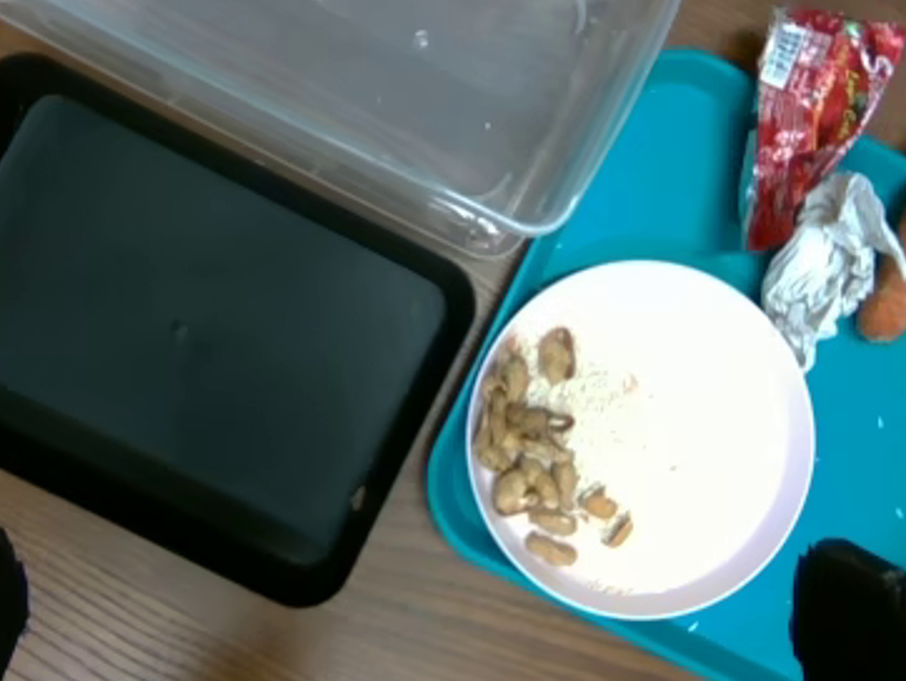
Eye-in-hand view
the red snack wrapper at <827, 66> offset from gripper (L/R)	right: 22 centimeters
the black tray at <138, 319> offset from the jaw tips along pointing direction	31 centimeters
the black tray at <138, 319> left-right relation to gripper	left
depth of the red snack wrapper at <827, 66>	42 centimeters
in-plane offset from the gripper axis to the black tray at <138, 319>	left: 14 centimeters, then down: 13 centimeters
